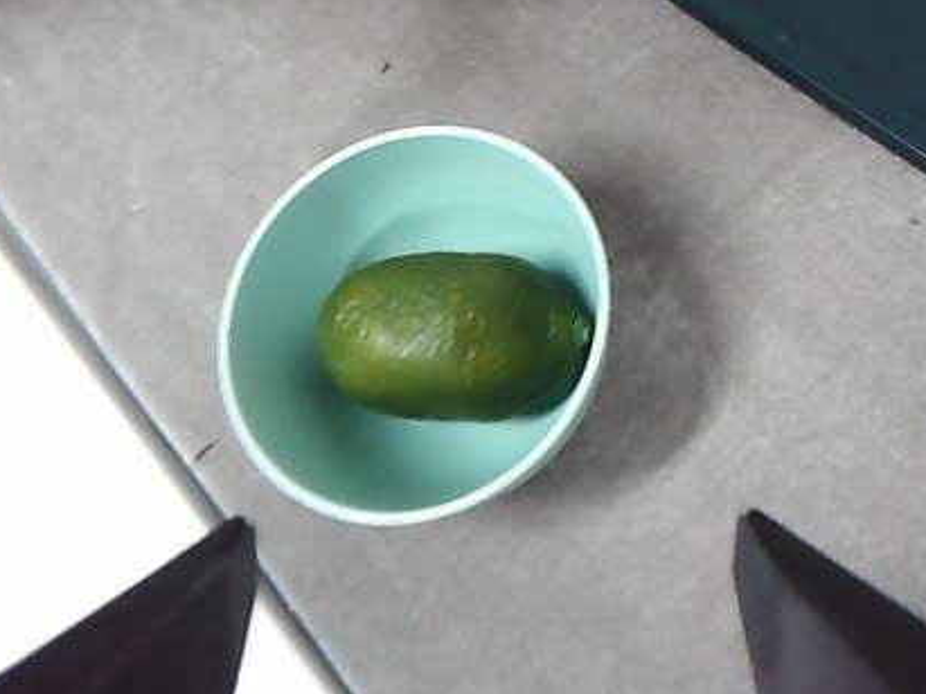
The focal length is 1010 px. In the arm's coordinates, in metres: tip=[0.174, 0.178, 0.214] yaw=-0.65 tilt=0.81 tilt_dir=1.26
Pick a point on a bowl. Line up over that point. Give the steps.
Bowl: pixel (280, 397)
Spot straight below the gripper: (716, 645)
Error right in the picture: about -0.114 m
Error up in the picture: about 0.068 m
Picture right, in the arm's axes = (cos(yaw), sin(yaw)) = (cos(-0.65), sin(-0.65)) = (0.796, -0.605)
Picture up, in the arm's axes = (-sin(yaw), cos(yaw)) = (0.605, 0.796)
Move = error right * picture right + error up * picture up = -0.114 * (0.796, -0.605) + 0.068 * (0.605, 0.796) = (-0.050, 0.123) m
Target = tip + move = (0.174, 0.178) + (-0.050, 0.123) = (0.124, 0.301) m
Distance to move = sqrt((-0.050)^2 + 0.123^2) = 0.133 m
Lined up to begin with (within 0.02 m)? 0.133 >= 0.02, so no
